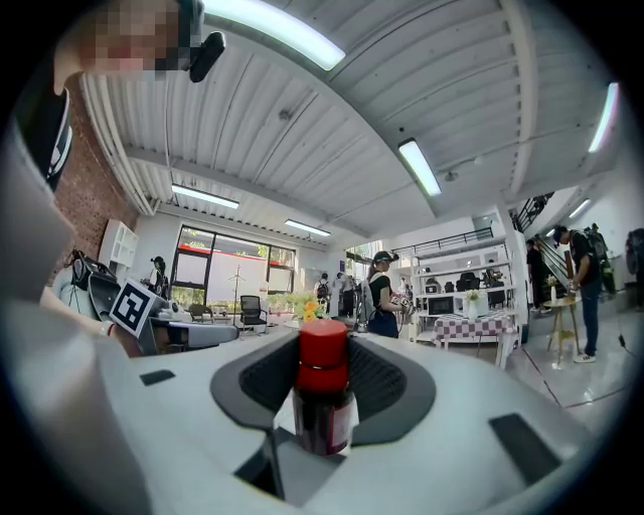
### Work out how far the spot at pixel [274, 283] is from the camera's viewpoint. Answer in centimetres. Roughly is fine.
It's 458 centimetres away.

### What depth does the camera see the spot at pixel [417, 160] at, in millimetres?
The depth is 1429 millimetres.

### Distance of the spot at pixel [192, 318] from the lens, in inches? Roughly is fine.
It's 97 inches away.

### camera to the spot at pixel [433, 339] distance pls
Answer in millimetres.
1375 millimetres, roughly.

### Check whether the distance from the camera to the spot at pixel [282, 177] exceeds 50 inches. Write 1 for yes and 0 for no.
1

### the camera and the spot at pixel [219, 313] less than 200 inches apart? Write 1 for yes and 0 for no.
1

